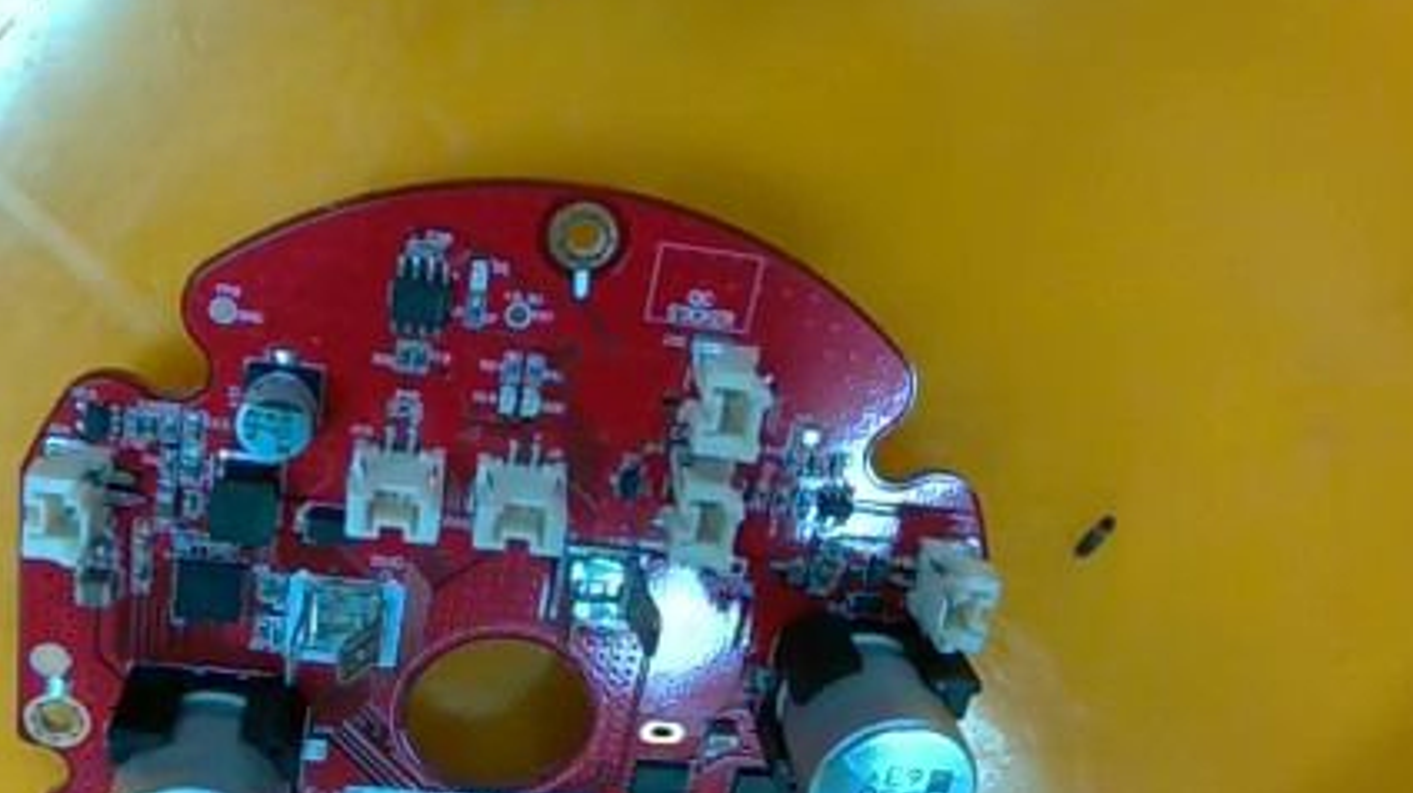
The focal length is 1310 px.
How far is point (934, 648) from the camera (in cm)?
12.6
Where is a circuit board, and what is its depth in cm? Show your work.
Location: (638, 448)
Opposite edges: (21, 572), (907, 595)
Span in pixels = sqrt((907 - 21)^2 + (595 - 572)^2) = 886 px
True span: about 8.4 cm
Depth = focal length * true span / span in pixels = 1310 * 8.4 / 886 = 12.4 cm
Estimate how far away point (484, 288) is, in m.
0.112
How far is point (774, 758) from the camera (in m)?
0.128
